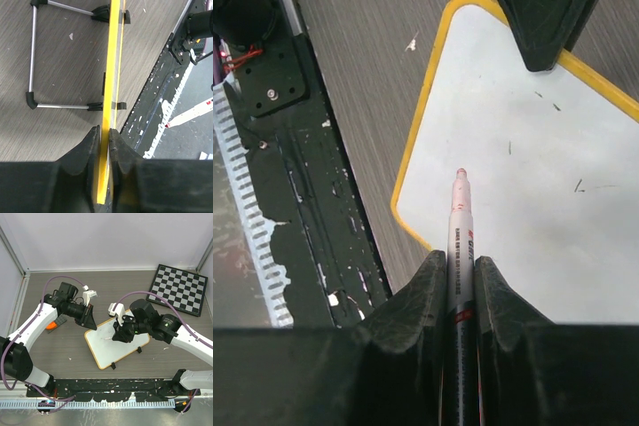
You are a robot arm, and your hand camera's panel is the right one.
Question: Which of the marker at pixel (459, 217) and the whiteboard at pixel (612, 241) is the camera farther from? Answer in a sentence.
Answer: The whiteboard is further.

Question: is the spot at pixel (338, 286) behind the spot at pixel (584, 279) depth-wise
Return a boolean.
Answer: True

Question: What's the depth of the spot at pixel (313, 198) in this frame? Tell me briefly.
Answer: Looks like 0.407 m.

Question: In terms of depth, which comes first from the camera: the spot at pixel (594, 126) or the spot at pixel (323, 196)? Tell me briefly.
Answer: the spot at pixel (594, 126)

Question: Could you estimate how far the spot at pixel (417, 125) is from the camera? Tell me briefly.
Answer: Close to 0.245 m.

